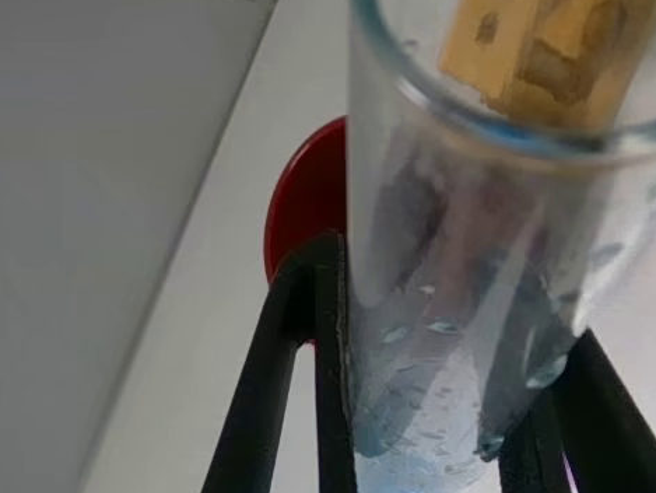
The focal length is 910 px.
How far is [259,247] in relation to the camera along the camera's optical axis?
475mm

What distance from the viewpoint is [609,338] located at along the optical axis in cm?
33.8

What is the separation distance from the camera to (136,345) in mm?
545

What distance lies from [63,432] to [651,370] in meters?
0.367

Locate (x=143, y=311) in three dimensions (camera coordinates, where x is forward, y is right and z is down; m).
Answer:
(0.544, -0.111, 0.040)

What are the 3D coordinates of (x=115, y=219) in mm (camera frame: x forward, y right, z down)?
(502, -117, -14)

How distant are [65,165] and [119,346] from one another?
13.0cm

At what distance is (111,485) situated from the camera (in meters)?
0.533

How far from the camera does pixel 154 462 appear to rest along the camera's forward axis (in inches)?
19.99

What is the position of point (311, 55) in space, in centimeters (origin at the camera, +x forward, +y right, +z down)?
(46.8, -0.8, -9.7)

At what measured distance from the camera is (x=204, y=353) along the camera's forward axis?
493mm

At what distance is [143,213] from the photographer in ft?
1.678

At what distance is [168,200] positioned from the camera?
520mm

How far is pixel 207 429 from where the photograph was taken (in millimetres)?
482
